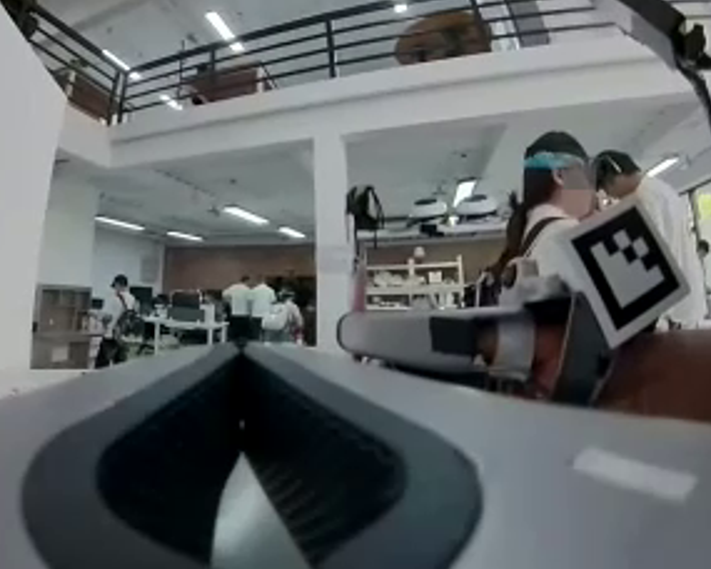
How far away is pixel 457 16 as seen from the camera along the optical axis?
9.530 ft

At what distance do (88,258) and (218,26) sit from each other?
167.48 inches

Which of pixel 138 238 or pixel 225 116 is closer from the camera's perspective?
pixel 225 116

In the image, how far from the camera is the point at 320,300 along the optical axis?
285.9 cm

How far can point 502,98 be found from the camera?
2667mm

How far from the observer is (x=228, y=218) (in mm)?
5625

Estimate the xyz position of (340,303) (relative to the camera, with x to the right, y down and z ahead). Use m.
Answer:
(-0.104, 0.137, 2.838)

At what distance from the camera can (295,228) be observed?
236.12 inches

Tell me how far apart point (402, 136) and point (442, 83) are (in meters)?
0.51

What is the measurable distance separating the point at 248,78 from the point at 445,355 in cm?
376.1

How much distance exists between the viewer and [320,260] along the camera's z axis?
284.9 cm

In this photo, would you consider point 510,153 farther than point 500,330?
Yes

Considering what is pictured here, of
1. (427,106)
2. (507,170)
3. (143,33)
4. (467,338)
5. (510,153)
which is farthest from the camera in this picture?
(143,33)

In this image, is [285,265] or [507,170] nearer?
[507,170]

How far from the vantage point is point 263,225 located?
19.423 ft

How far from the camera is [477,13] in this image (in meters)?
2.75

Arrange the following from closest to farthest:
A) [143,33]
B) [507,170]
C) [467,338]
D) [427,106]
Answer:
[467,338] < [427,106] < [507,170] < [143,33]

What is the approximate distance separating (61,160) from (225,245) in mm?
3167

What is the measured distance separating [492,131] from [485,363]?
3.69 meters

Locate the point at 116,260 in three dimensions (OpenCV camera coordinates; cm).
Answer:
(-363.2, -19.5, 509.6)

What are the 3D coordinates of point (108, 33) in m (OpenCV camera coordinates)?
(-4.478, -4.570, 4.911)

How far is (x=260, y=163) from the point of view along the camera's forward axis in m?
4.13

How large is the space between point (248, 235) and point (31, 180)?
5.07 metres
